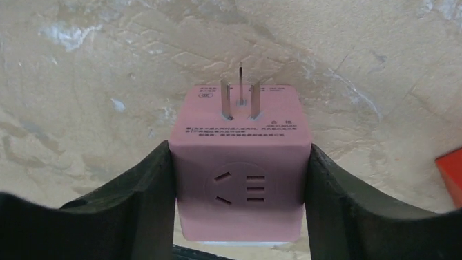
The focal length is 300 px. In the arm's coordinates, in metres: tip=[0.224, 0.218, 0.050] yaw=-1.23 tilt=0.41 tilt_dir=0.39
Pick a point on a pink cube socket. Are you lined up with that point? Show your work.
Pink cube socket: pixel (240, 153)
Going straight down, the gripper lands at: (243, 151)
Error right in the picture ≈ -0.001 m
Error up in the picture ≈ 0.016 m
Picture right, in the arm's axes = (cos(yaw), sin(yaw)) = (cos(-1.23), sin(-1.23)) = (0.334, -0.942)
Picture up, in the arm's axes = (-sin(yaw), cos(yaw)) = (0.942, 0.334)
Move = error right × picture right + error up × picture up = -0.001 × (0.334, -0.942) + 0.016 × (0.942, 0.334) = (0.015, 0.006) m
New position = tip + move = (0.224, 0.218) + (0.015, 0.006) = (0.239, 0.224) m
Length of the move = √(0.015² + 0.006²) = 0.016 m
Lined up (within 0.02 m)? 0.016 < 0.02, so yes
